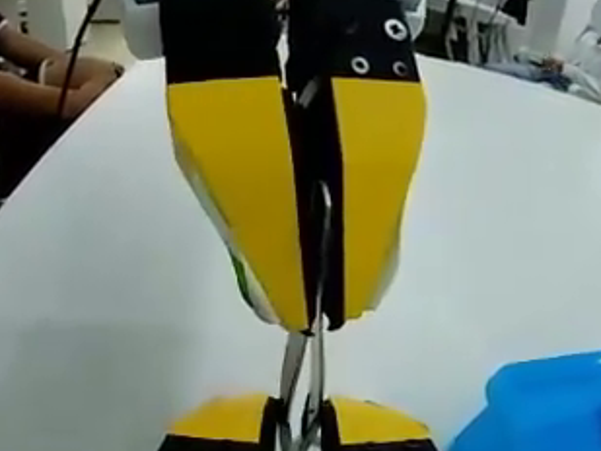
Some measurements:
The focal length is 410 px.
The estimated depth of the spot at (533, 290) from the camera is 9.1 inches.
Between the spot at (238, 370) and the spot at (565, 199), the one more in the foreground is the spot at (238, 370).
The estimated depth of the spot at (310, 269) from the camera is 3.0 inches.
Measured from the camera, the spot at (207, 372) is 6.6 inches away.
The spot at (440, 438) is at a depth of 6.1 inches.
